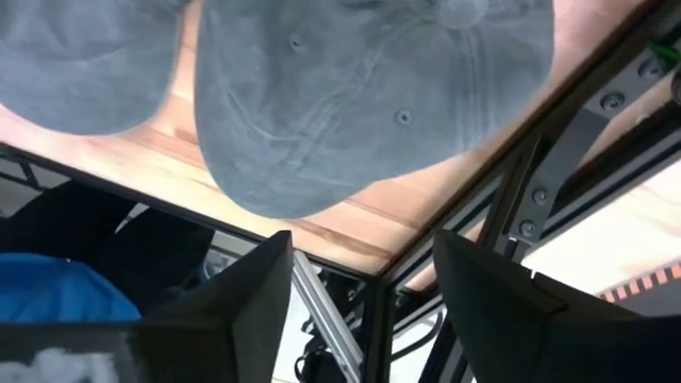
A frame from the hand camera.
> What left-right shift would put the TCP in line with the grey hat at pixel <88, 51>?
Something like 15.9 centimeters to the left.
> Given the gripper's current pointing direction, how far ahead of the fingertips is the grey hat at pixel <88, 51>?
Roughly 12.2 centimeters ahead of the tips.
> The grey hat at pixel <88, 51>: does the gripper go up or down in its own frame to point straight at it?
You'd move up.
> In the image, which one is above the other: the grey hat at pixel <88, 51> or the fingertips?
The grey hat at pixel <88, 51> appears above the fingertips in the image.
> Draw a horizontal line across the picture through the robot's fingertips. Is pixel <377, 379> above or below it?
Pixel <377, 379> appears below the robot's fingertips in the picture.
